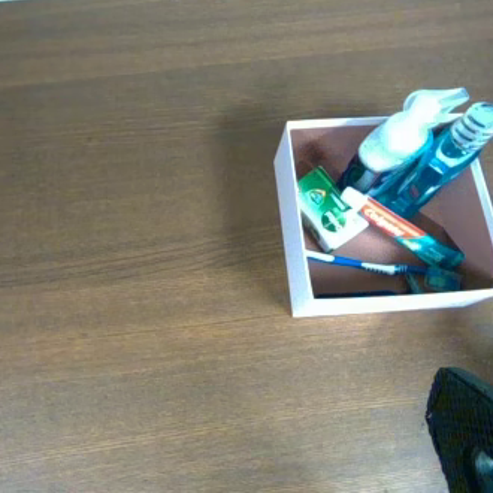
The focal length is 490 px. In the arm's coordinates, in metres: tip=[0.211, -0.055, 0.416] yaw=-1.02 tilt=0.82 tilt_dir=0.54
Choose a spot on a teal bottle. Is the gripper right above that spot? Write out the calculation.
Teal bottle: at (447, 159)
Where the gripper would land: (199, 407)
Offset right in the picture ≈ 0.224 m
Offset up in the picture ≈ 0.216 m
Picture right, in the arm's axes = (cos(yaw), sin(yaw)) = (cos(-1.02), sin(-1.02)) = (0.523, -0.852)
Picture up, in the arm's axes = (-sin(yaw), cos(yaw)) = (0.852, 0.523)
Move = offset right × picture right + offset up × picture up = 0.224 × (0.523, -0.852) + 0.216 × (0.852, 0.523) = (0.301, -0.078) m
Target = tip + move = (0.211, -0.055) + (0.301, -0.078) = (0.512, -0.133) m
Length of the move = √(0.301² + (-0.078)²) = 0.311 m
Lined up (within 0.02 m)? 0.311 ≥ 0.02, so no
